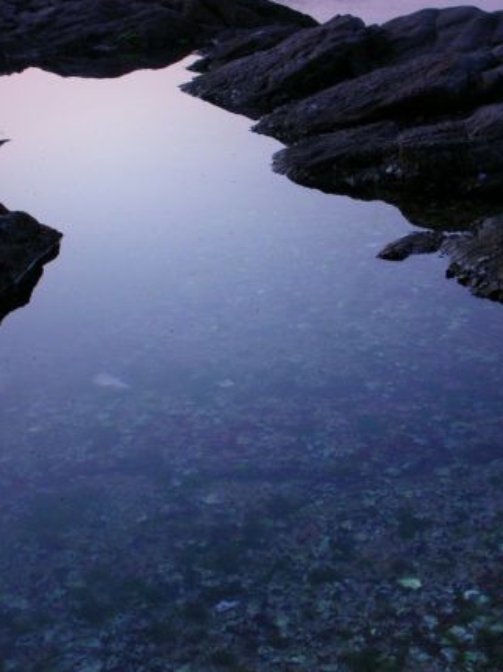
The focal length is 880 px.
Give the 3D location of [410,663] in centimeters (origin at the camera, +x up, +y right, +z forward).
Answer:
(-273, 133, 740)

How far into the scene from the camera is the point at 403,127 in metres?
25.1

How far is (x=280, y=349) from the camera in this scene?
13.8 m

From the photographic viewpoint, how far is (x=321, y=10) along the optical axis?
73.2 m

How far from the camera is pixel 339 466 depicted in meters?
10.6

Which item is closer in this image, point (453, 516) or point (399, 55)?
point (453, 516)

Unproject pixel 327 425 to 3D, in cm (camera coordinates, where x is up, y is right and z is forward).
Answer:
(-116, 99, 1147)

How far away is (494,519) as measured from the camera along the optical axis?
930 centimetres

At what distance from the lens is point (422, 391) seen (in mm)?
12290

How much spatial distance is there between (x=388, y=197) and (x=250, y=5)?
142ft

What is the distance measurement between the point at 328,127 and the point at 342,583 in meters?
21.7

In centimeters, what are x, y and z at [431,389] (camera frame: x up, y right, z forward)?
(-76, 254, 1232)

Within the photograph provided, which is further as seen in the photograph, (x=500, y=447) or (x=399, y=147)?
(x=399, y=147)

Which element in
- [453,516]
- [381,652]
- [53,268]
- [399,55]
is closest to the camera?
[381,652]

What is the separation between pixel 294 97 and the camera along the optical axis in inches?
1338

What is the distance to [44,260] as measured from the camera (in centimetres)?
1838

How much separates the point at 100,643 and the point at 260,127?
26.2 meters

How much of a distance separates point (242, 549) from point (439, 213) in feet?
43.1

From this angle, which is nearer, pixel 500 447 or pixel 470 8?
pixel 500 447

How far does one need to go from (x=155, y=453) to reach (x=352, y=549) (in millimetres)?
3138

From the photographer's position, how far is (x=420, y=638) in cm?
768

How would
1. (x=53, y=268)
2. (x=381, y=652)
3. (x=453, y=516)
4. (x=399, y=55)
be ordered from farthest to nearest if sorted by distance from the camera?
(x=399, y=55) → (x=53, y=268) → (x=453, y=516) → (x=381, y=652)

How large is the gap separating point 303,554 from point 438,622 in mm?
1660
